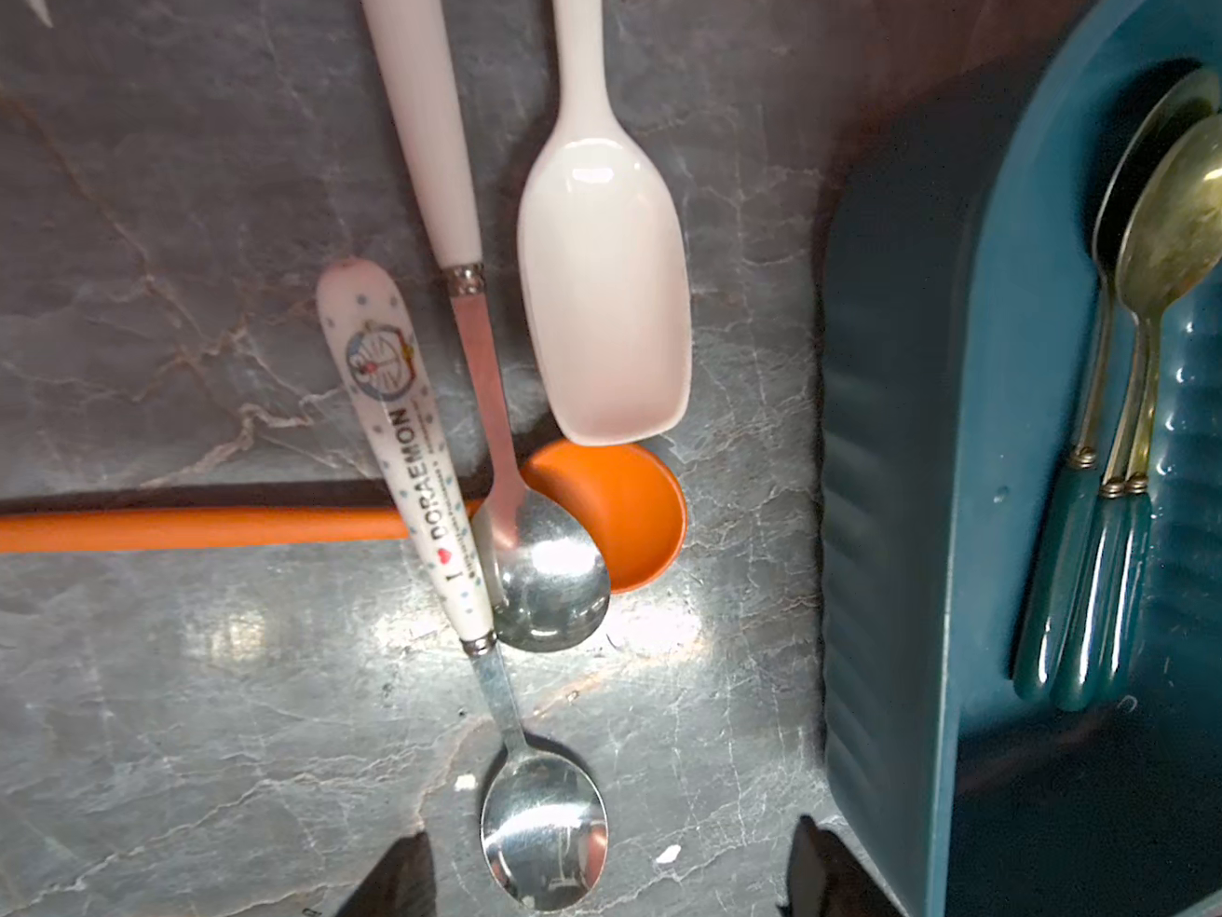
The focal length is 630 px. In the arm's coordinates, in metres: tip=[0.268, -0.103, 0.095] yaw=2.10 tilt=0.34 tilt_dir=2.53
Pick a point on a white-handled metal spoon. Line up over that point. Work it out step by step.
White-handled metal spoon: at (550, 566)
Spot straight below the gripper: (529, 626)
Offset right in the picture ≈ 0.005 m
Offset up in the picture ≈ 0.017 m
Picture right, in the arm's axes = (cos(yaw), sin(yaw)) = (cos(2.10), sin(2.10)) = (-0.505, 0.863)
Picture up, in the arm's axes = (-sin(yaw), cos(yaw)) = (-0.863, -0.505)
Move = offset right × picture right + offset up × picture up = 0.005 × (-0.505, 0.863) + 0.017 × (-0.863, -0.505) = (-0.017, -0.004) m
New position = tip + move = (0.268, -0.103) + (-0.017, -0.004) = (0.251, -0.107) m
Length of the move = √((-0.017)² + (-0.004)²) = 0.017 m
Lined up to begin with (within 0.02 m)? 0.017 < 0.02, so yes
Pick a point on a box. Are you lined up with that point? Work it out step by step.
Box: at (889, 534)
Spot straight below the gripper: (529, 626)
Offset right in the picture ≈ 0.080 m
Offset up in the picture ≈ 0.025 m
Picture right, in the arm's axes = (cos(yaw), sin(yaw)) = (cos(2.10), sin(2.10)) = (-0.505, 0.863)
Picture up, in the arm's axes = (-sin(yaw), cos(yaw)) = (-0.863, -0.505)
Move = offset right × picture right + offset up × picture up = 0.080 × (-0.505, 0.863) + 0.025 × (-0.863, -0.505) = (-0.062, 0.056) m
New position = tip + move = (0.268, -0.103) + (-0.062, 0.056) = (0.206, -0.047) m
Length of the move = √((-0.062)² + 0.056²) = 0.084 m
Lined up (within 0.02 m)? 0.084 ≥ 0.02, so no
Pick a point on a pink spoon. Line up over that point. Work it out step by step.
Pink spoon: at (604, 284)
Spot straight below the gripper: (529, 626)
Offset right in the picture ≈ 0.020 m
Offset up in the picture ≈ 0.078 m
Picture right, in the arm's axes = (cos(yaw), sin(yaw)) = (cos(2.10), sin(2.10)) = (-0.505, 0.863)
Picture up, in the arm's axes = (-sin(yaw), cos(yaw)) = (-0.863, -0.505)
Move = offset right × picture right + offset up × picture up = 0.020 × (-0.505, 0.863) + 0.078 × (-0.863, -0.505) = (-0.077, -0.022) m
New position = tip + move = (0.268, -0.103) + (-0.077, -0.022) = (0.191, -0.125) m
Length of the move = √((-0.077)² + (-0.022)²) = 0.080 m
Lined up to begin with (within 0.02 m)? 0.080 ≥ 0.02, so no
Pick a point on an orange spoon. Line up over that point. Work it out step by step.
Orange spoon: at (114, 526)
Spot straight below the gripper: (529, 626)
Offset right in the picture ≈ -0.085 m
Offset up in the picture ≈ 0.033 m
Picture right, in the arm's axes = (cos(yaw), sin(yaw)) = (cos(2.10), sin(2.10)) = (-0.505, 0.863)
Picture up, in the arm's axes = (-sin(yaw), cos(yaw)) = (-0.863, -0.505)
Move = offset right × picture right + offset up × picture up = -0.085 × (-0.505, 0.863) + 0.033 × (-0.863, -0.505) = (0.014, -0.090) m
New position = tip + move = (0.268, -0.103) + (0.014, -0.090) = (0.282, -0.193) m
Length of the move = √(0.014² + (-0.090)²) = 0.091 m
Lined up to begin with (within 0.02 m)? 0.091 ≥ 0.02, so no
